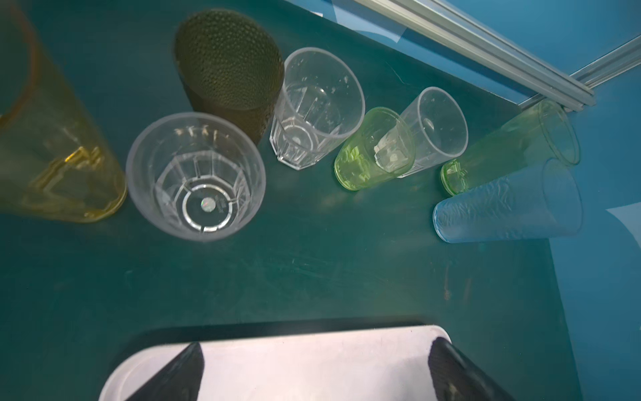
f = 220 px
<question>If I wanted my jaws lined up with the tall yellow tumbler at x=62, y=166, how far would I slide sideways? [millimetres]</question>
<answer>left by 126 millimetres</answer>
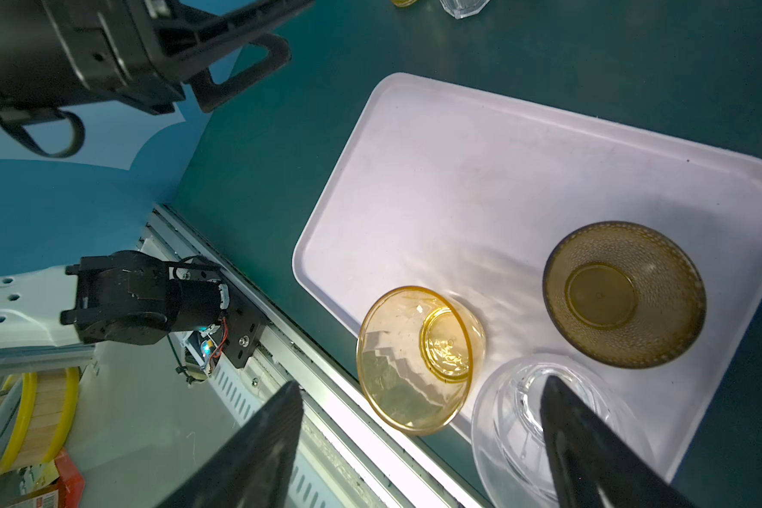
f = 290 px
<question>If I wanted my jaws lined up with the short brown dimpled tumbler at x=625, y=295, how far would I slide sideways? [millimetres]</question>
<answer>right by 161 millimetres</answer>
